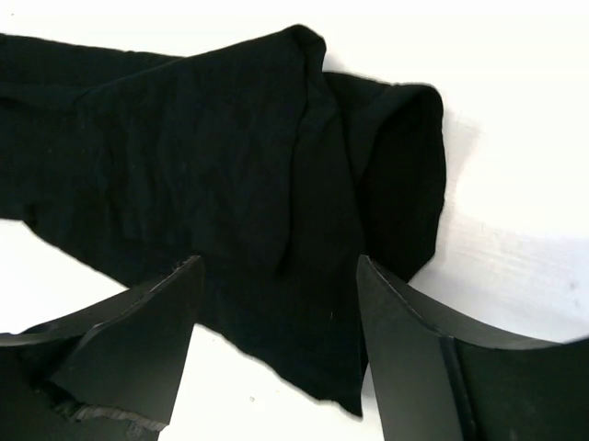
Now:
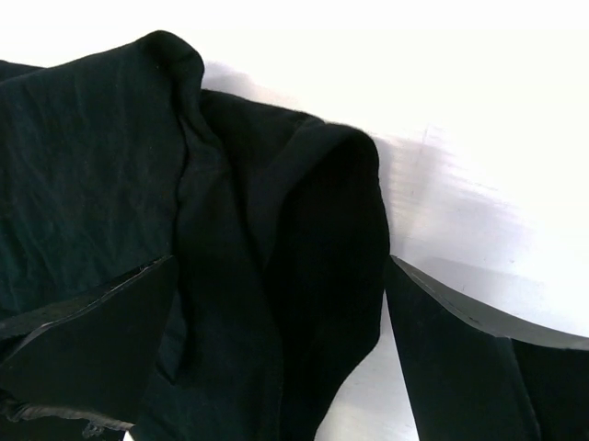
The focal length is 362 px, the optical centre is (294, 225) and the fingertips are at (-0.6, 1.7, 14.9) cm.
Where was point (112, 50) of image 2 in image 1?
[265, 36]
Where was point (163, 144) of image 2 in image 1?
[291, 97]
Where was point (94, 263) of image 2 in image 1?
[213, 194]
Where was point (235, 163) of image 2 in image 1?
[343, 108]
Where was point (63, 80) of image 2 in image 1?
[226, 56]
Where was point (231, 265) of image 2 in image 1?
[331, 178]
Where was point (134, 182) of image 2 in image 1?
[263, 126]
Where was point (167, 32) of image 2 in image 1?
[304, 26]
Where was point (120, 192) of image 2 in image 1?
[250, 134]
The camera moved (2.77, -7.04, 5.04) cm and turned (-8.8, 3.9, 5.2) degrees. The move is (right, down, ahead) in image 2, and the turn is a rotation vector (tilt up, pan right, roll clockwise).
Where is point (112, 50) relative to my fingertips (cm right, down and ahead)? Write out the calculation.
In image 1: (265, 36)
Lens distortion: small
Without the rotation = (265, 36) rotated by (8.8, -3.9, -5.2) degrees = (214, -39)
Shift in x = 214 − 112 = 102 px
Pixels from centre = 214 − 294 = -80 px
Depth = (focal length × move right − pixels from centre × move ahead) ÷ shift = (362 × 2.77 − (-80) × 5.04) ÷ 102 = (1002.74 − (-403.2)) ÷ 102 = 1405.94 ÷ 102 = 13.8 cm
Right of the camera = (x − centre x) × depth ÷ focal length = (112 − 294) × 13.8 ÷ 362 = -6.9 cm
Down from the camera = (y − centre y) × depth ÷ focal length = (50 − 225) × 13.8 ÷ 362 = -6.7 cm
From the fingertips = (right, down, depth) − fingertips = (-6.9, -6.7, 13.8) − (-0.6, 1.7, 14.9) = (-6.3, -8.4, -1.1) cm
Would the fingertips close on that exact spot? no
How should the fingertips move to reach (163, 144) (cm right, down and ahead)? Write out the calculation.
In image 1: (291, 97)
Lens distortion: small
Without the rotation = (291, 97) rotated by (8.8, -3.9, -5.2) degrees = (250, 32)
Shift in y = 32 − 144 = -112 px
Pixels from centre = 32 − 225 = -193 px
Depth = (focal length × move down − pixels from centre × move ahead) ÷ shift = (362 × (-7.04) − (-193) × 5.04) ÷ (-112) = (-2548.48 − (-972.72)) ÷ (-112) = -1575.76 ÷ (-112) = 14.1 cm
Right of the camera = (x − centre x) × depth ÷ focal length = (163 − 294) × 14.1 ÷ 362 = -5.1 cm
Down from the camera = (y − centre y) × depth ÷ focal length = (144 − 225) × 14.1 ÷ 362 = -3.2 cm
From the fingertips = (right, down, depth) − fingertips = (-5.1, -3.2, 14.1) − (-0.6, 1.7, 14.9) = (-4.5, -4.9, -0.8) cm
Would the fingertips close on that exact spot? no
